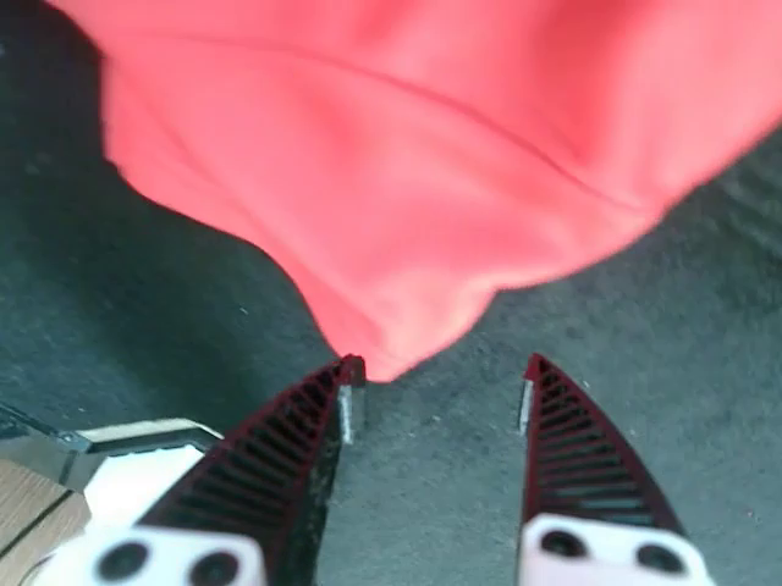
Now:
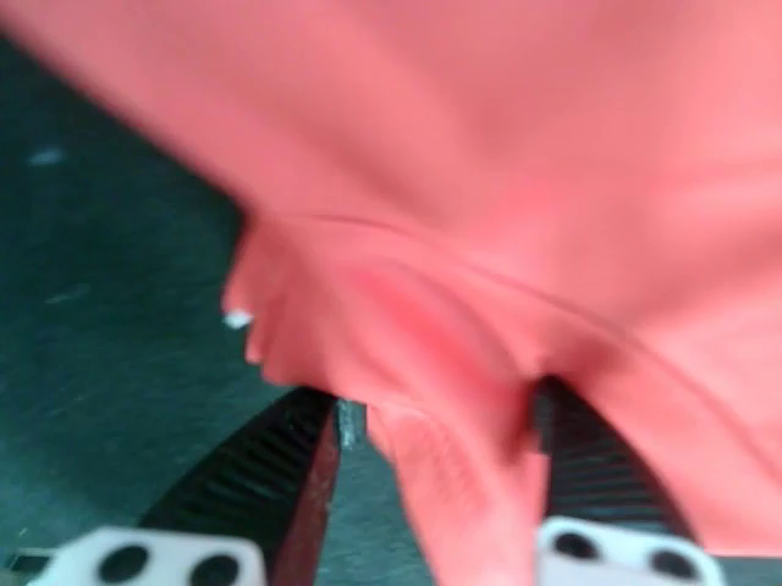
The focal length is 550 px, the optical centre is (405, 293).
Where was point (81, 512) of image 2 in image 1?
[125, 372]
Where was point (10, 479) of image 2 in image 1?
[70, 349]
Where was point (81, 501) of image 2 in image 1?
[123, 358]
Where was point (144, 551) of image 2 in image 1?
on the gripper
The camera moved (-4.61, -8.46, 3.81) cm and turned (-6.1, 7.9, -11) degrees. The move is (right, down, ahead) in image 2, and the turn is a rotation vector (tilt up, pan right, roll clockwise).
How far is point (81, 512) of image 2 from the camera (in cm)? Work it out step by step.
Same point in image 1: (125, 372)
Lens distortion: small
With the camera's turn undone = (125, 372) rotated by (6.1, -7.9, 11) degrees = (18, 251)
Parallax in y = 251 − 512 = -261 px
Pixels from centre = 251 − 293 = -42 px
Depth = (focal length × move down − pixels from centre × move ahead) ÷ parallax = (550 × (-8.46) − (-42) × 3.81) ÷ (-261) = (-4653 − (-160.02)) ÷ (-261) = -4492.98 ÷ (-261) = 17.2 cm
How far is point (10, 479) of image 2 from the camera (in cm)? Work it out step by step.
Same point in image 1: (70, 349)
Lens distortion: small
With the camera's turn undone = (70, 349) rotated by (6.1, -7.9, 11) degrees = (-44, 214)
Parallax in y = 214 − 479 = -265 px
Pixels from centre = 214 − 293 = -79 px
Depth = (focal length × move down − pixels from centre × move ahead) ÷ parallax = (550 × (-8.46) − (-79) × 3.81) ÷ (-265) = (-4653 − (-300.99)) ÷ (-265) = -4352.01 ÷ (-265) = 16.4 cm
